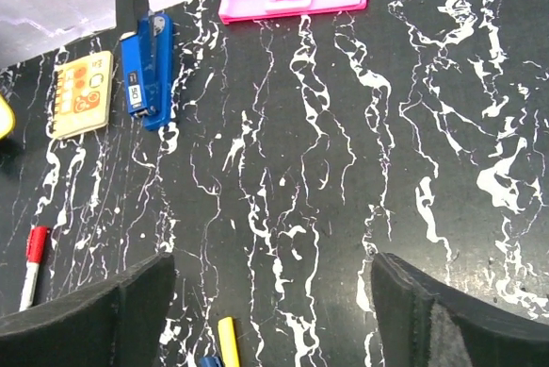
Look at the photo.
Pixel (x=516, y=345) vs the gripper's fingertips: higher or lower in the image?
Pixel (x=516, y=345) is lower in the image.

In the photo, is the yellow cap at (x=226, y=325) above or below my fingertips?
The yellow cap at (x=226, y=325) appears below the fingertips in the photo.

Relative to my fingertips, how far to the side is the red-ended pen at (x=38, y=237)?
The arm's lateral step to align the jaws with the red-ended pen at (x=38, y=237) is 273 mm to the left.

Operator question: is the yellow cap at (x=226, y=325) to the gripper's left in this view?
Yep

